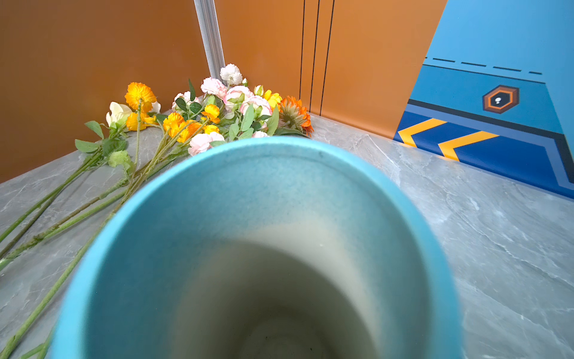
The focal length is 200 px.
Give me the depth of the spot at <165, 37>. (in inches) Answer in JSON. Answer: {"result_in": 22.6}
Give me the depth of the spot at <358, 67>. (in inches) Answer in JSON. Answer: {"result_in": 18.3}
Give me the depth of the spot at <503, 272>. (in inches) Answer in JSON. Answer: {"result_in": 10.0}
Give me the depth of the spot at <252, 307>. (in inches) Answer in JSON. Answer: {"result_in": 4.2}
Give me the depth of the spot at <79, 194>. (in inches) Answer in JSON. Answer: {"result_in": 14.3}
